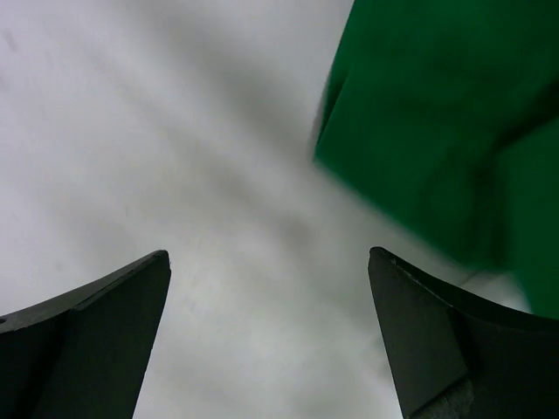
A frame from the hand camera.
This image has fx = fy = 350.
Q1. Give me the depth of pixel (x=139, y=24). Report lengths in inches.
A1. 8.5 inches

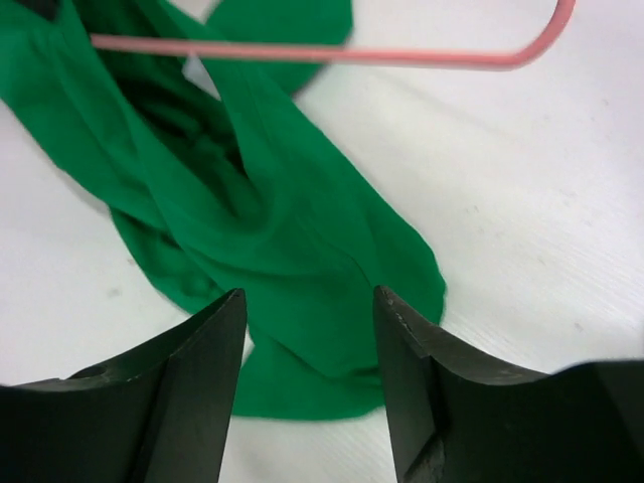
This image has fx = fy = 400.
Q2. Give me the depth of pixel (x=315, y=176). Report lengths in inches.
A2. 9.8 inches

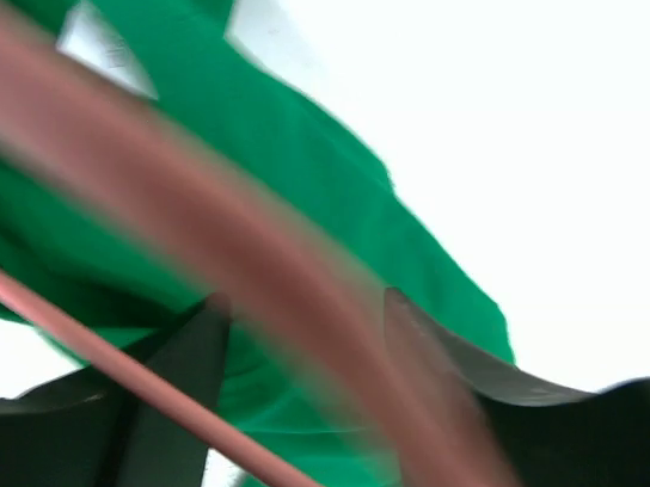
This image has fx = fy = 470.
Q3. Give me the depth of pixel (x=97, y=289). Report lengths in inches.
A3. 6.5 inches

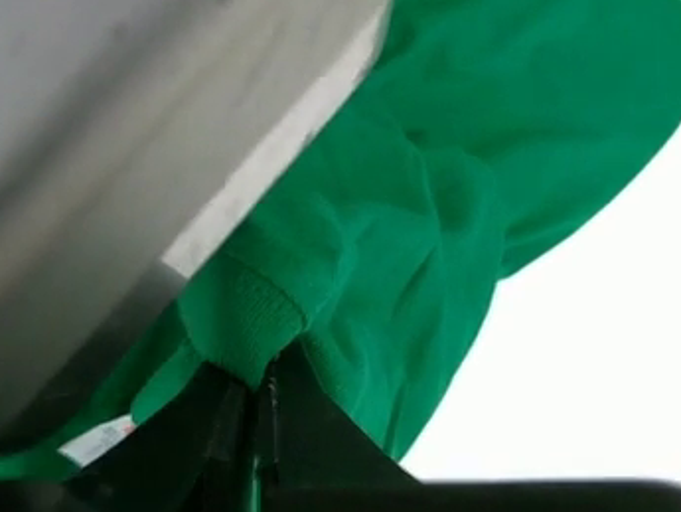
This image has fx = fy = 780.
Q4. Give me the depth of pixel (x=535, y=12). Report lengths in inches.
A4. 15.1 inches

